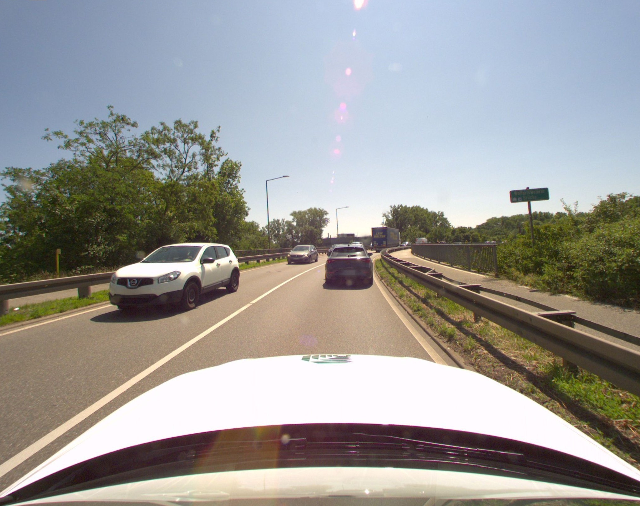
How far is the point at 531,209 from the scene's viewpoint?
8.35 metres

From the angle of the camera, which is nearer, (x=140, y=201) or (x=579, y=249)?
(x=579, y=249)

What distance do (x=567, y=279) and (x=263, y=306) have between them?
6792 mm

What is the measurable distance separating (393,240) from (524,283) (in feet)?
150

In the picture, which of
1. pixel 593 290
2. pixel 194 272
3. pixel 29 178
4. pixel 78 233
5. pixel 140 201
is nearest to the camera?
pixel 593 290

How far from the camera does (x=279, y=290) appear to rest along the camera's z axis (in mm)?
9780

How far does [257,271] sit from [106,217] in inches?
295

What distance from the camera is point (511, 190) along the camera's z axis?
8.33 m

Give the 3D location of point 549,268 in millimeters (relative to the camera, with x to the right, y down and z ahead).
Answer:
(5309, 351, 7003)

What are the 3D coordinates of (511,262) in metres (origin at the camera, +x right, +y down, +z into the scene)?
(5.56, 0.27, 8.76)

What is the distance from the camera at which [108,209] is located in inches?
561

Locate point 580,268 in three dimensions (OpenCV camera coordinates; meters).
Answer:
(5.29, 0.31, 6.13)

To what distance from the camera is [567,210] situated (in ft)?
26.2

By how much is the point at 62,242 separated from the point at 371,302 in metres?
13.3

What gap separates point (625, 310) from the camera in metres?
4.99

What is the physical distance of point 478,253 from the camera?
11078mm

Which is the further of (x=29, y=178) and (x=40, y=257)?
(x=29, y=178)

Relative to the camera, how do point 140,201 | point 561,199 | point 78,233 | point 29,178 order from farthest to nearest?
point 140,201, point 29,178, point 78,233, point 561,199

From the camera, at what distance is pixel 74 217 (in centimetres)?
1247

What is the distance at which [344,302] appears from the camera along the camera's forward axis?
765 cm

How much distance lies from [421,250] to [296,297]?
16.3 meters

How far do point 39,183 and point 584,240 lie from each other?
20.0 m

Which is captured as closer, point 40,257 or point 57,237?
point 40,257
